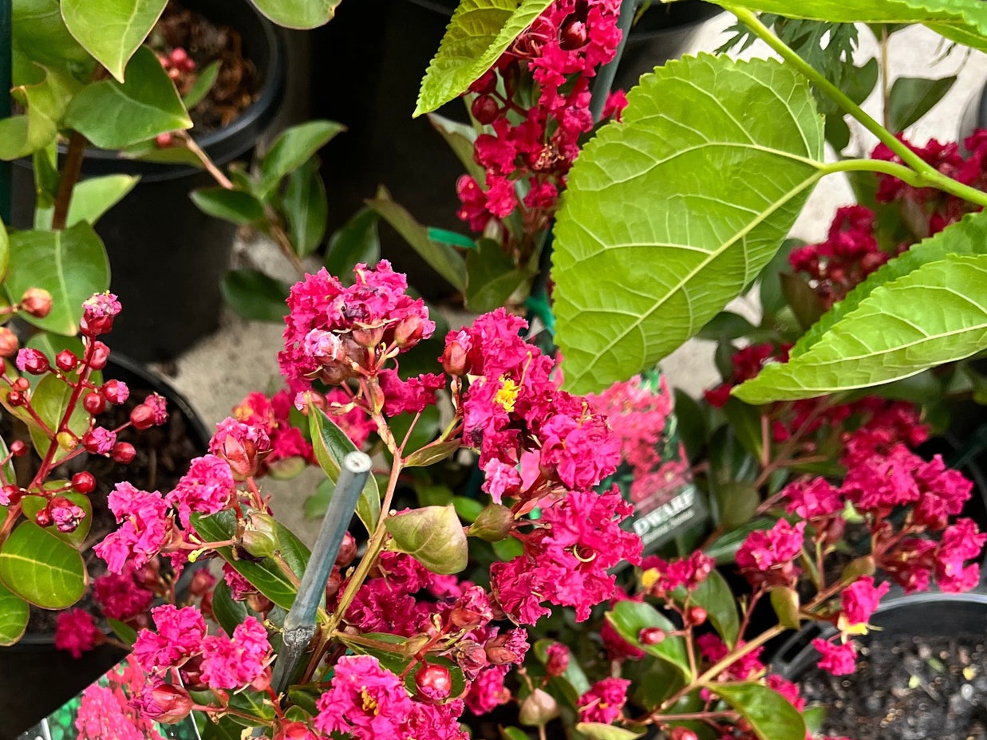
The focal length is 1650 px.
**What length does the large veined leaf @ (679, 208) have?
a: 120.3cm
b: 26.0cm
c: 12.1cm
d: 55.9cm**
c

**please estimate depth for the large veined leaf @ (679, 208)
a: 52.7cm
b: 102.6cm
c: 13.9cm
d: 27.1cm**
a

